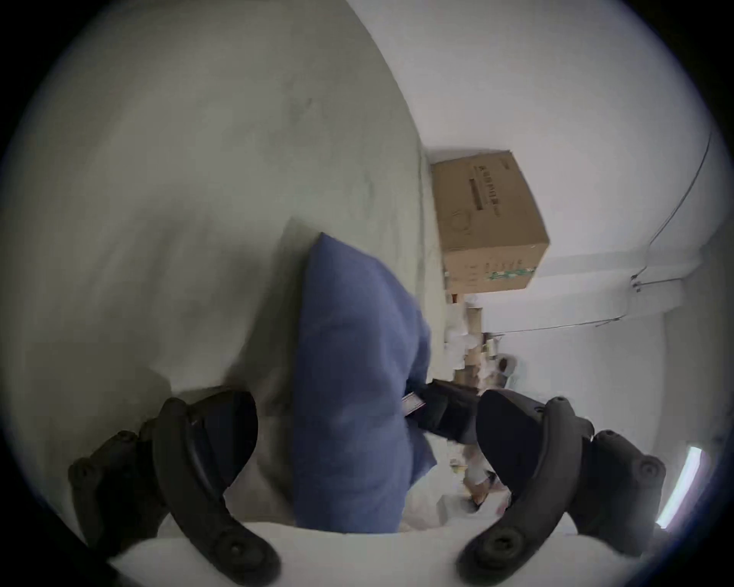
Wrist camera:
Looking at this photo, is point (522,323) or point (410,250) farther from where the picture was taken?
Point (522,323).
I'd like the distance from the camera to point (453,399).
16.5 centimeters.
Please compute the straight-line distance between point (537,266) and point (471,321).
95.4 centimeters.
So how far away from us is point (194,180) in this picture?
6.4 centimeters.
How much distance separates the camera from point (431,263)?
57.7 centimeters.
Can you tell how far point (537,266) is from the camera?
84.6 centimeters.
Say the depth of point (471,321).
172.4 centimeters.
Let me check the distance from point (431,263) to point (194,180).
57.1 centimeters.
